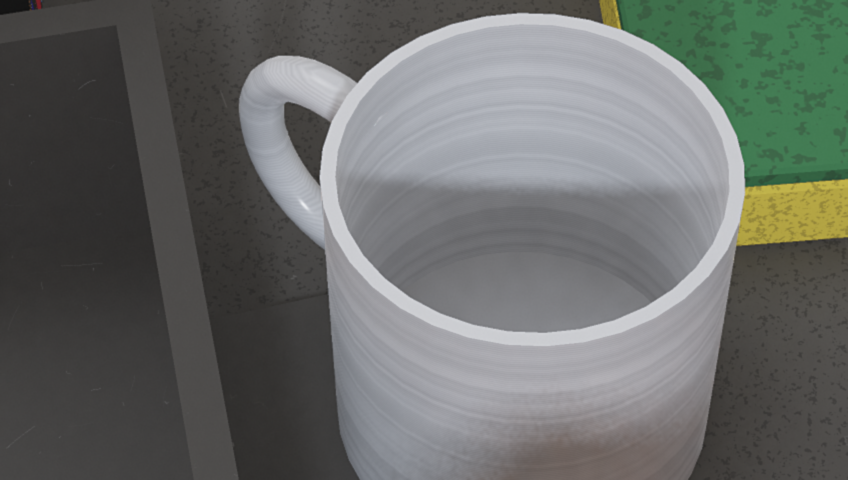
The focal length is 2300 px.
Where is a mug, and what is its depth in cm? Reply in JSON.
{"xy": [514, 235], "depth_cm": 53.8}
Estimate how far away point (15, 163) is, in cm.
52.3
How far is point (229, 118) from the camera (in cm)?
57.6
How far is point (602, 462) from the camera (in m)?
0.47
